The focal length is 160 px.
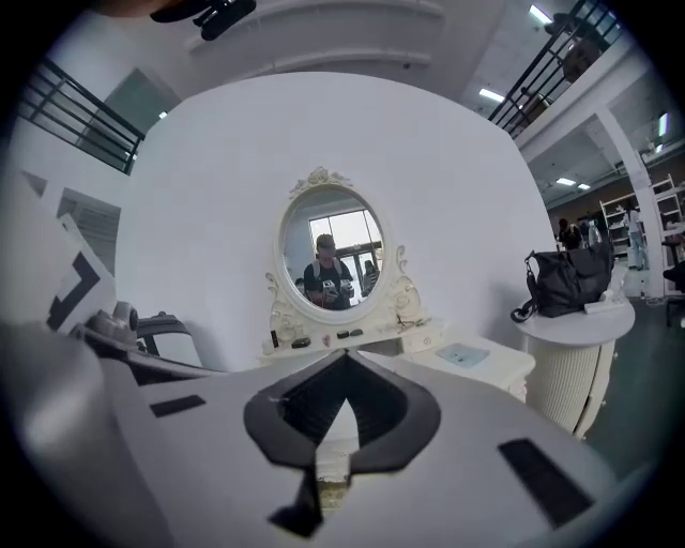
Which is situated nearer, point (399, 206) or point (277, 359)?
point (277, 359)

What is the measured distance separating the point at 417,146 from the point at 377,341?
1.000 meters

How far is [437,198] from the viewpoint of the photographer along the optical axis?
684 mm

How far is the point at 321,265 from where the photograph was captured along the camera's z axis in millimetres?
690

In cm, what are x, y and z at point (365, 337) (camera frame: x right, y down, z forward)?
(7.4, 24.0, 57.6)

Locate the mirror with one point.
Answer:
(334, 257)

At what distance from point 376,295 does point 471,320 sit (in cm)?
50.2

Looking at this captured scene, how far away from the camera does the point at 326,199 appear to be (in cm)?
70.5

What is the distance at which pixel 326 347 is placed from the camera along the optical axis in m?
0.549

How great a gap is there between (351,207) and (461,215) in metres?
0.554

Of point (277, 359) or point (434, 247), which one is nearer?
point (277, 359)

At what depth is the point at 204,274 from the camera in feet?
2.095

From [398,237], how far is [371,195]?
0.727 ft

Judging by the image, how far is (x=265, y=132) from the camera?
0.688m

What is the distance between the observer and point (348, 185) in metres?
0.665

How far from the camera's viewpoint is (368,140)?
69.8 centimetres

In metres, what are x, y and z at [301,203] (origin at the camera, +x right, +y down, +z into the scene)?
(-0.207, -0.324, 0.702)

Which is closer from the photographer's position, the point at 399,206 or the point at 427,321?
the point at 427,321
